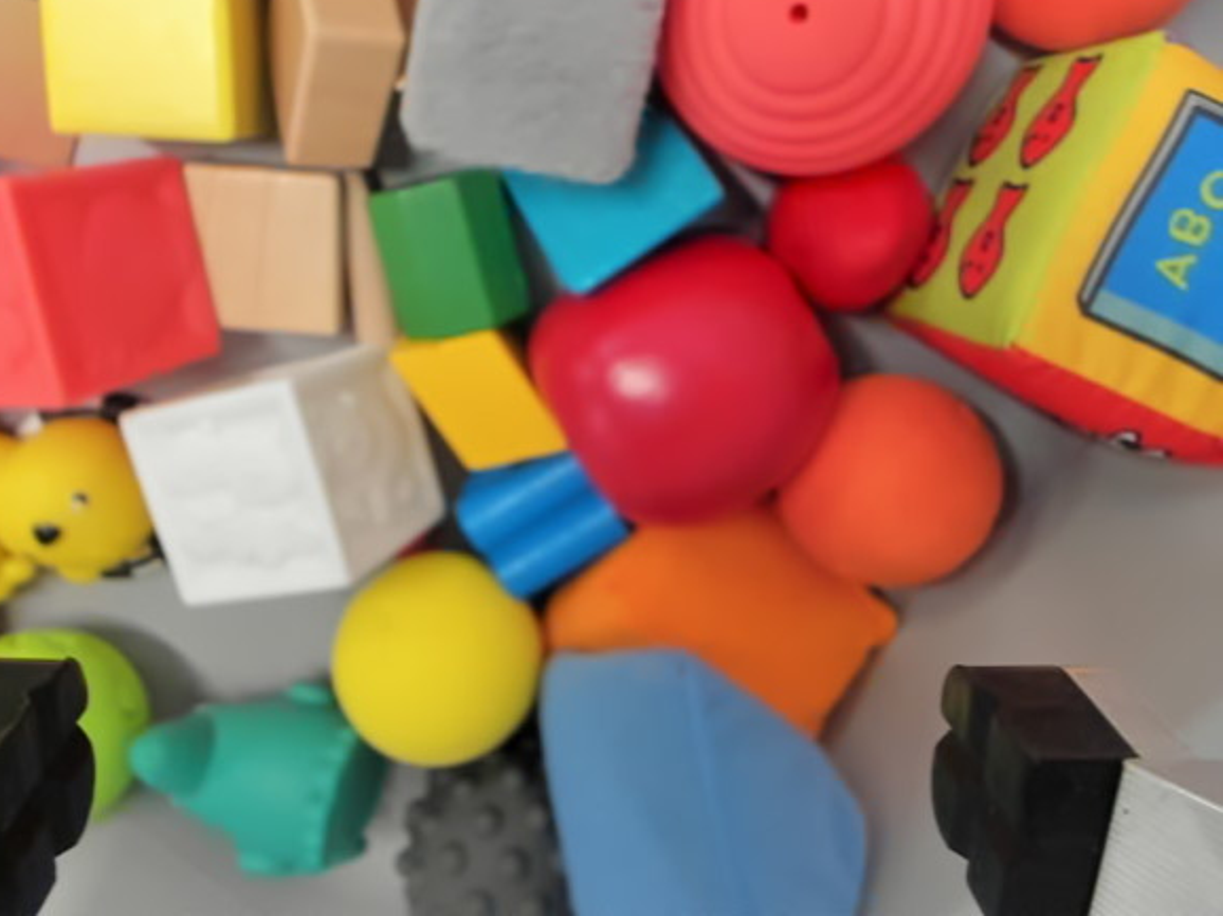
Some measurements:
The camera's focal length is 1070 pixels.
Question: Treating the picture as a map oriented with south at the top, which is further south: the white embossed cube at (288, 477) or the green ball?
(A) the green ball
(B) the white embossed cube
Answer: B

Question: If pixel rows were numbered from the bottom of the photo upward, which of the white embossed cube at (288, 477) or the green ball would sit on a lower-numbered row?
(A) the green ball
(B) the white embossed cube
Answer: A

Question: To tow the green ball further from the centre of the photo, which side of it should the rope be tied to, right or left?
(A) left
(B) right
Answer: A

